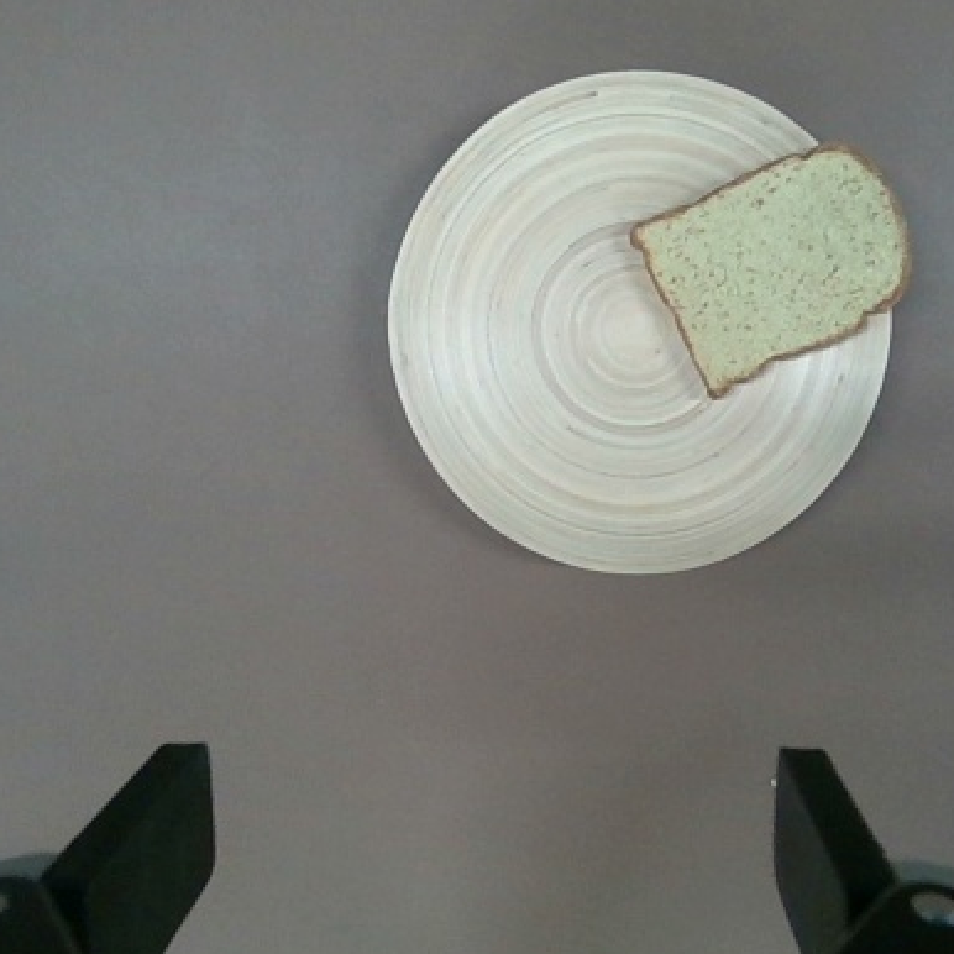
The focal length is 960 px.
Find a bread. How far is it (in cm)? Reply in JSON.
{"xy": [777, 265], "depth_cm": 56.7}
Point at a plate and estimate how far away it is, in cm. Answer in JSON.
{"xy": [574, 359], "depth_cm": 61.2}
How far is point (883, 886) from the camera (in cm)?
11.4
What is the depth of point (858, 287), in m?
0.558
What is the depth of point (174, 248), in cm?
60.8
